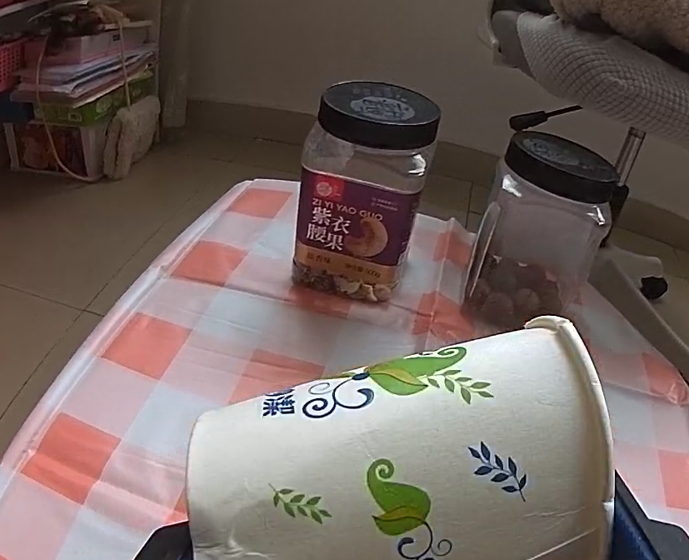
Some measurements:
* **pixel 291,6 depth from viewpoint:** 114cm.
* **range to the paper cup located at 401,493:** 9cm.
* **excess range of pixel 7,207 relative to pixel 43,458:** 74cm.
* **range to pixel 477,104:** 119cm.
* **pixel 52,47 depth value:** 92cm.
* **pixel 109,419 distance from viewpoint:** 32cm.
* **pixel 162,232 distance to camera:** 99cm.
